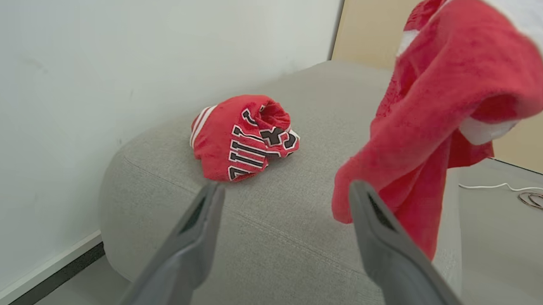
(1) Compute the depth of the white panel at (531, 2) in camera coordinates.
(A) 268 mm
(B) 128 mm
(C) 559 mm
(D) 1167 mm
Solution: (B) 128 mm
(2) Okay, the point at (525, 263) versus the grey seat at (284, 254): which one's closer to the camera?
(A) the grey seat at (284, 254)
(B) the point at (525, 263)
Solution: (A) the grey seat at (284, 254)
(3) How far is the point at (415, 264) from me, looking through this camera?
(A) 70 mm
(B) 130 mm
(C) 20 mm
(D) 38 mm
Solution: (A) 70 mm
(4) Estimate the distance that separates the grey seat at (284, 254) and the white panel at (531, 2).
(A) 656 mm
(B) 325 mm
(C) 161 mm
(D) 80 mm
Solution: (B) 325 mm
